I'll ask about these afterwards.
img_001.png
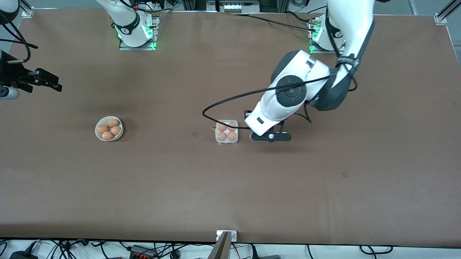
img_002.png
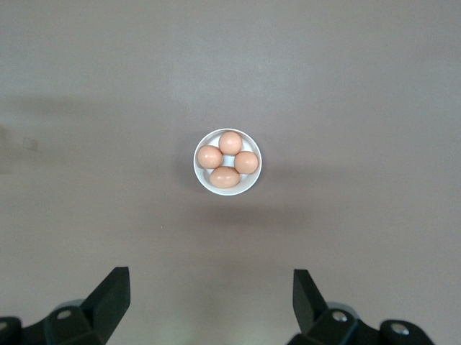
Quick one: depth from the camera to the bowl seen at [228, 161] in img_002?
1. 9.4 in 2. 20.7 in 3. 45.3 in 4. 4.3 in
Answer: 2. 20.7 in
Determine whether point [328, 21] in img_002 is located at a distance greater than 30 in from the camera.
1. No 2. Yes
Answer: 1. No
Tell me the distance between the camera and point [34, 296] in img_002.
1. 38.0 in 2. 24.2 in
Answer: 2. 24.2 in
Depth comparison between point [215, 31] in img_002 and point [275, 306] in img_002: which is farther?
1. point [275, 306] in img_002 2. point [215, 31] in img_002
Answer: 1. point [275, 306] in img_002
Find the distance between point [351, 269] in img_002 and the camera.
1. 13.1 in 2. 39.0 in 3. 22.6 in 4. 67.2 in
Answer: 3. 22.6 in
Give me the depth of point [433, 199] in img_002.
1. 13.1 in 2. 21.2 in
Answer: 2. 21.2 in
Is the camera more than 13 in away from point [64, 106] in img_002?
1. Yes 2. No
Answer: 1. Yes
